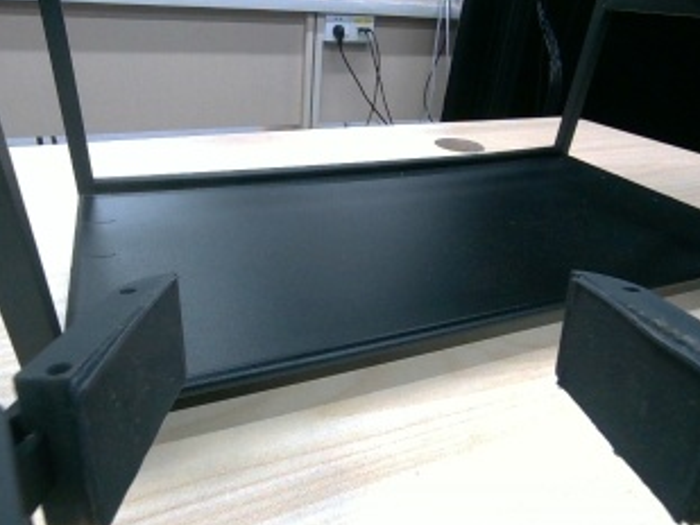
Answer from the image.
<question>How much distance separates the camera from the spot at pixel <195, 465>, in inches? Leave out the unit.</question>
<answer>5.1</answer>
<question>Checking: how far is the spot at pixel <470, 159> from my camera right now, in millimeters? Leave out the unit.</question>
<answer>337</answer>
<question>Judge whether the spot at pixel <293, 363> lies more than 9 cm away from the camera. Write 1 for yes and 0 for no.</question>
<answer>1</answer>
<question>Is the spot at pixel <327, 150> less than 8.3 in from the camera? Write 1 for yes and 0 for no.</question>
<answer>0</answer>
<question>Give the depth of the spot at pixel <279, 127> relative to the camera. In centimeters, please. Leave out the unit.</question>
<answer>150.2</answer>
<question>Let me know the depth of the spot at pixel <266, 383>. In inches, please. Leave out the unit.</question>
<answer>5.9</answer>
